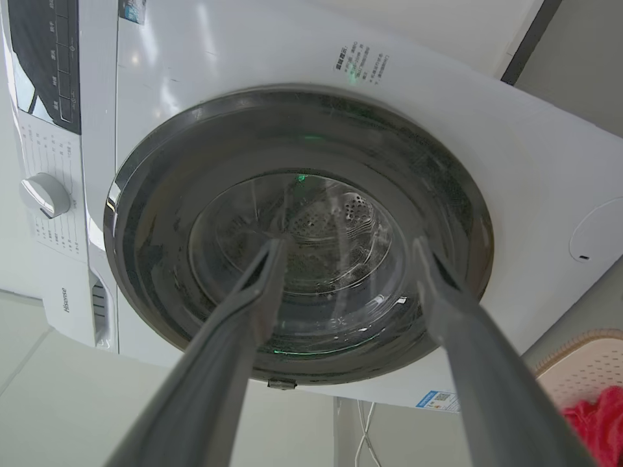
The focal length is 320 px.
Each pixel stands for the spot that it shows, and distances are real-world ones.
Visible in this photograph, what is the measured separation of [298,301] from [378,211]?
0.764 ft

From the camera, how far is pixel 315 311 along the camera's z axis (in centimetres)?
55.5

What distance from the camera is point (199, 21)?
1.000 feet

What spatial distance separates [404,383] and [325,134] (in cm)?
50.5

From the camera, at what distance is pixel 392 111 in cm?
33.3

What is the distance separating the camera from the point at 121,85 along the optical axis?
359mm

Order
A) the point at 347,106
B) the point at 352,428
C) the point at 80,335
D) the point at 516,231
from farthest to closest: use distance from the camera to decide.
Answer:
the point at 352,428 > the point at 80,335 > the point at 516,231 > the point at 347,106

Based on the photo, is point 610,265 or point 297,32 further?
point 610,265

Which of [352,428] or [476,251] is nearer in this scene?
[476,251]

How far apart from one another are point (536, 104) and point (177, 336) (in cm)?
56.5

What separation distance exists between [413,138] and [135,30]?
0.291 meters

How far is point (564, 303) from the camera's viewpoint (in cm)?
48.9

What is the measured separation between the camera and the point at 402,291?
461 mm

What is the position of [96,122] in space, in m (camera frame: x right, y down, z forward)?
(-0.250, -0.129, 0.392)

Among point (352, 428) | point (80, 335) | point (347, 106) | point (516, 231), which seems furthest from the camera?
point (352, 428)

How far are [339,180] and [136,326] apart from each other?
422 millimetres

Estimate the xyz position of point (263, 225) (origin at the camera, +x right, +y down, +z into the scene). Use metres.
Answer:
(-0.067, -0.012, 0.458)

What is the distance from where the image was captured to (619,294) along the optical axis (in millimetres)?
440

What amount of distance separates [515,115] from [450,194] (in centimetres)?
11.6

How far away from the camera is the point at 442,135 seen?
34.5cm

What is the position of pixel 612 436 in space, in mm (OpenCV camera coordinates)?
(373, 255, 348)

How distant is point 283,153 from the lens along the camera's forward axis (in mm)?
332
